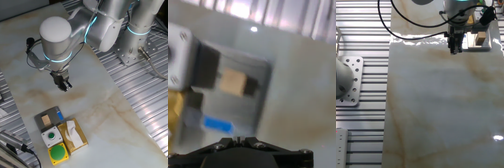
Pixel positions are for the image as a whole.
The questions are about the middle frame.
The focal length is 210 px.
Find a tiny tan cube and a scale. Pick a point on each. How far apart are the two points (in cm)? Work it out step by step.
Tiny tan cube: pixel (233, 82), depth ≈ 28.2 cm
Scale: pixel (252, 101), depth ≈ 31.9 cm
Offset in the image plane ≈ 3.9 cm
Depth offset = 31.9 - 28.2 = 3.7 cm
Distance = sqrt(offset in the image plane^2 + depth offset^2) = sqrt(3.9^2 + 3.7^2) = 5.4 cm
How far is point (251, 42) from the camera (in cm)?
33.0
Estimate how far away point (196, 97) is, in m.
0.32
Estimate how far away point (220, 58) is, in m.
0.32
